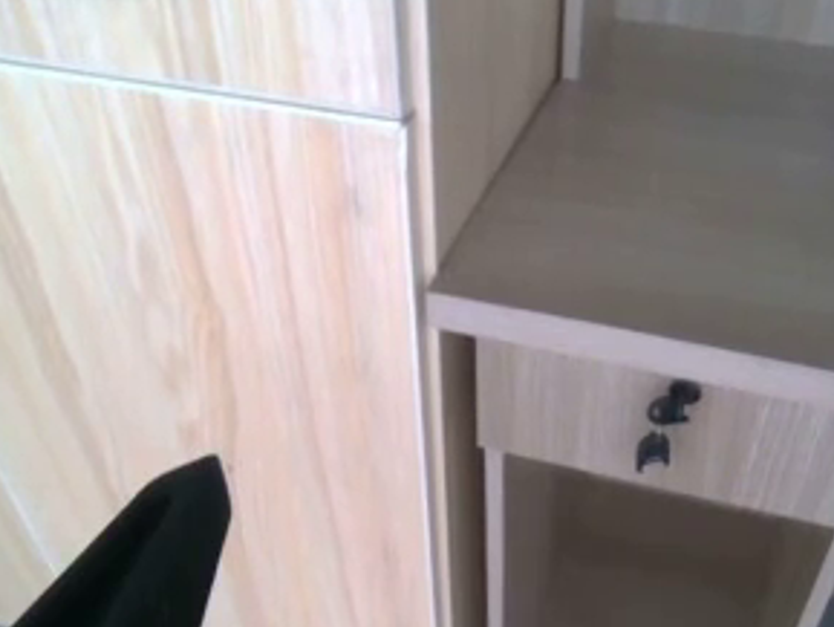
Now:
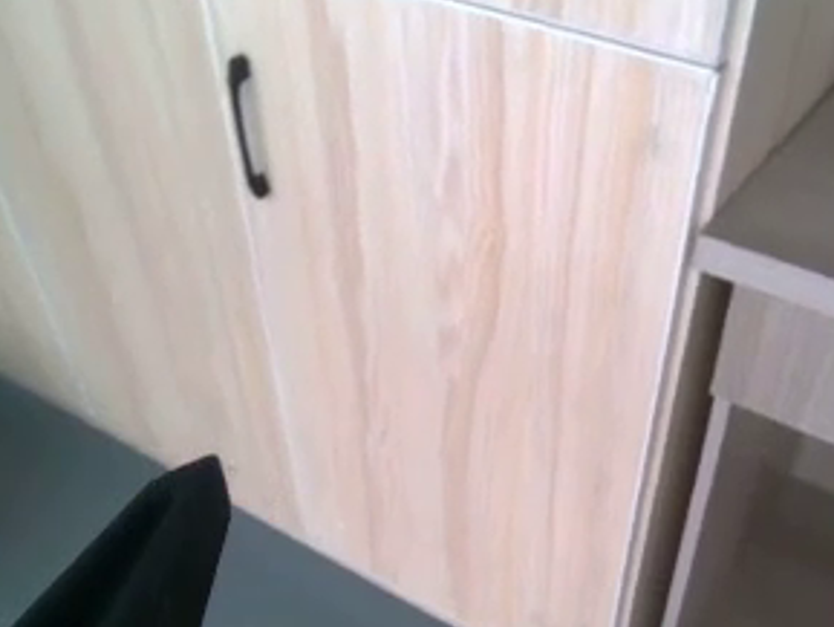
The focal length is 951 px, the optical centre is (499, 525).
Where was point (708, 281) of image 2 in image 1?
[448, 338]
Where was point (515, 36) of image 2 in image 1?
[176, 108]
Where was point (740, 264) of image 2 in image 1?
[476, 316]
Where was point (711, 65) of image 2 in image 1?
[395, 117]
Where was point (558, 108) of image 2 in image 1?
[243, 180]
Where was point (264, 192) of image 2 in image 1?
out of view
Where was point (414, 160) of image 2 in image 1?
[99, 252]
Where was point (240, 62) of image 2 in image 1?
out of view
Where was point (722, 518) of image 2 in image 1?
[525, 554]
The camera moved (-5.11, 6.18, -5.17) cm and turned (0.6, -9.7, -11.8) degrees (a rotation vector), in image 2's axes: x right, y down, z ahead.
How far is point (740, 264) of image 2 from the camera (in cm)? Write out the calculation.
Match in image 1: (476, 316)
Lens distortion: small
Without the rotation = (476, 316) rotated by (-0.6, 9.7, 11.8) degrees = (680, 340)
Parallax in y = 340 - 264 = 76 px
Pixels from centre = 340 - 525 = -185 px
Depth = (focal length * move down - pixels from centre * move ahead) / parallax = (951 * 6.18 - (-185) * (-5.17)) / 76 = (5877.18 - 956.45) / 76 = 4920.73 / 76 = 64.7 cm
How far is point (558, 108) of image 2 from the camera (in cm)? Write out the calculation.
Match in image 1: (243, 180)
Lens distortion: small
Without the rotation = (243, 180) rotated by (-0.6, 9.7, 11.8) degrees = (481, 172)
Parallax in x = 481 - 558 = -77 px
Pixels from centre = 481 - 499 = -18 px
Depth = (focal length * move right - pixels from centre * move ahead) / parallax = (951 * (-5.11) - (-18) * (-5.17)) / (-77) = (-4859.61 - 93.06) / (-77) = -4952.67 / (-77) = 64.3 cm
